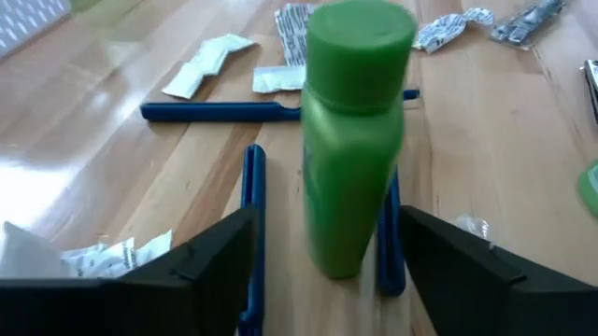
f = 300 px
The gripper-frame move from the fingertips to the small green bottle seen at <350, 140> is 0.00 m right, 0.04 m up and 0.04 m back.
